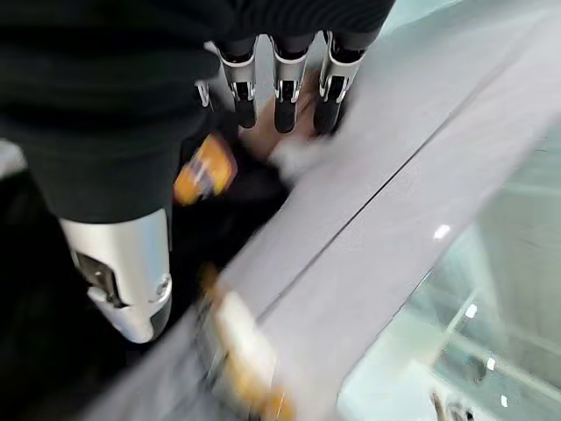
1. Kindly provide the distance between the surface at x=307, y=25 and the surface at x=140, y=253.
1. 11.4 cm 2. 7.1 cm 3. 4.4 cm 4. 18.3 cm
2
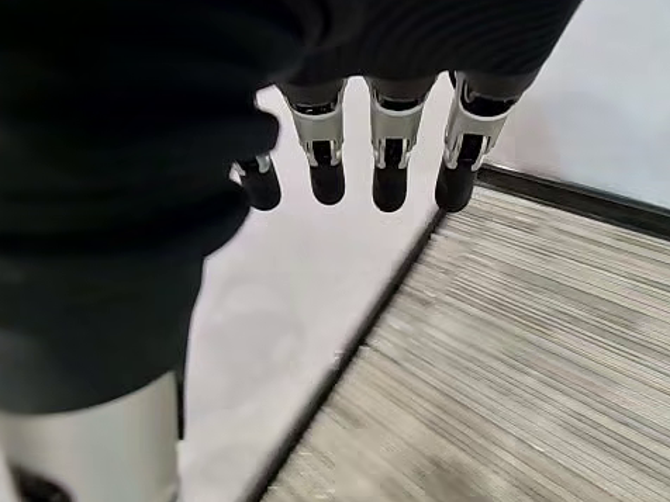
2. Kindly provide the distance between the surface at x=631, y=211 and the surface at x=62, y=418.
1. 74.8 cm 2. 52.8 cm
1
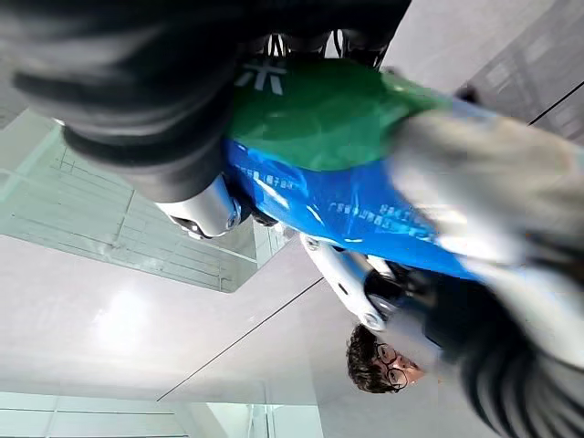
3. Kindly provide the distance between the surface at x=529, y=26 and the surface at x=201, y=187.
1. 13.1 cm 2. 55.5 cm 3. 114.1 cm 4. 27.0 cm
2
